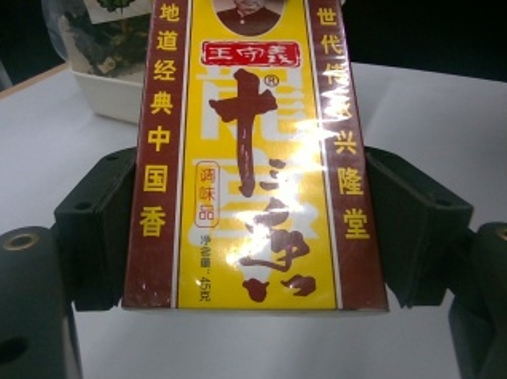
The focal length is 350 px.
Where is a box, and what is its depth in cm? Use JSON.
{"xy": [252, 234], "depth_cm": 7.4}
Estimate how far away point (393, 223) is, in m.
0.073
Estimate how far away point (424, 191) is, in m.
0.067
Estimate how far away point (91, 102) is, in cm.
34.2
